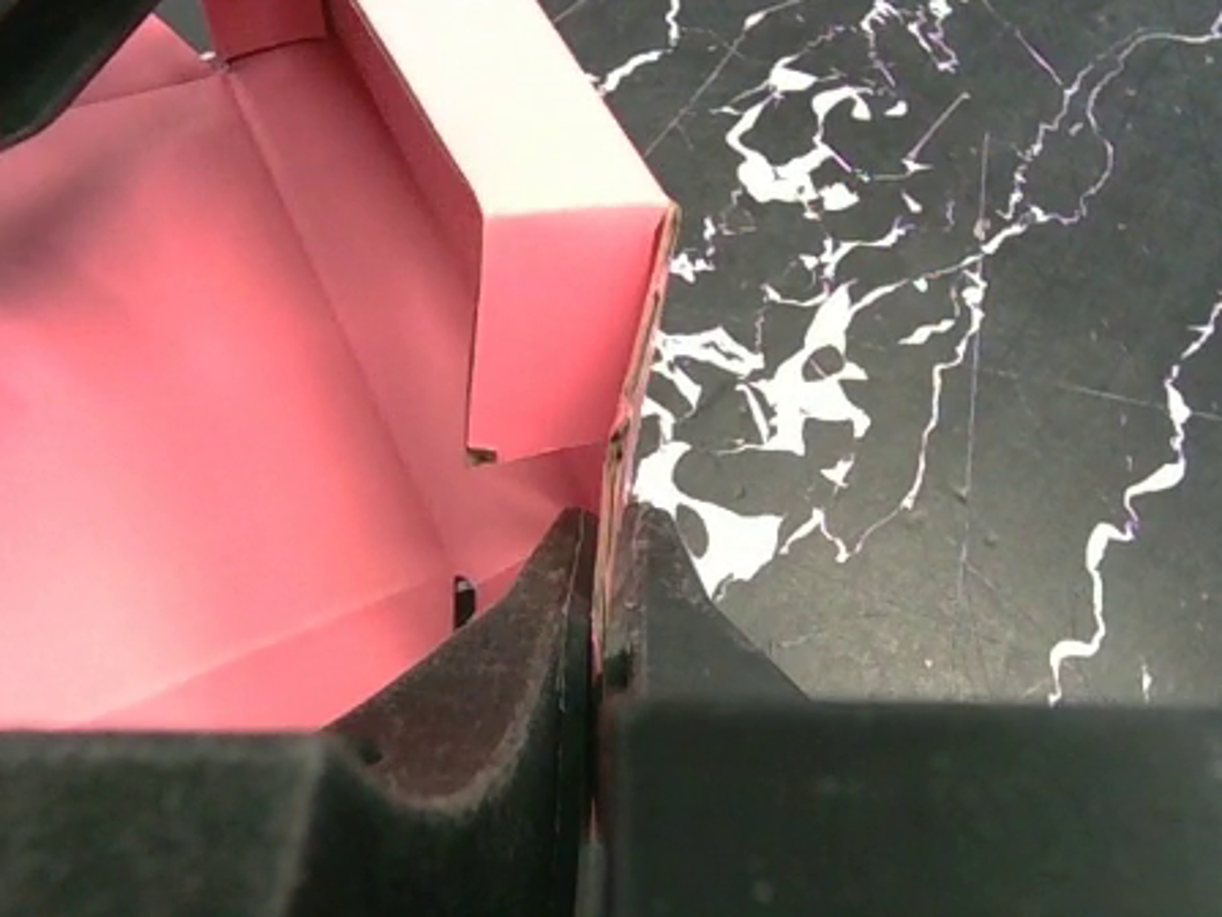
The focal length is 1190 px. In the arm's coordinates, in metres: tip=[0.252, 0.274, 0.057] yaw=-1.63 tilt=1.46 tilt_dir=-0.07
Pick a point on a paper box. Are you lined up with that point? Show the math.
Paper box: at (77, 478)
Where the gripper would land if lowered straight down: (594, 664)
Error right in the picture: about -0.082 m
Error up in the picture: about 0.024 m
Picture right, in the arm's axes = (cos(yaw), sin(yaw)) = (cos(-1.63), sin(-1.63)) = (-0.059, -0.998)
Picture up, in the arm's axes = (-sin(yaw), cos(yaw)) = (0.998, -0.059)
Move = error right * picture right + error up * picture up = -0.082 * (-0.059, -0.998) + 0.024 * (0.998, -0.059) = (0.029, 0.080) m
Goal = tip + move = (0.252, 0.274) + (0.029, 0.080) = (0.281, 0.354) m
Distance to move = sqrt(0.029^2 + 0.080^2) = 0.085 m
Lined up (within 0.02 m)? 0.085 >= 0.02, so no
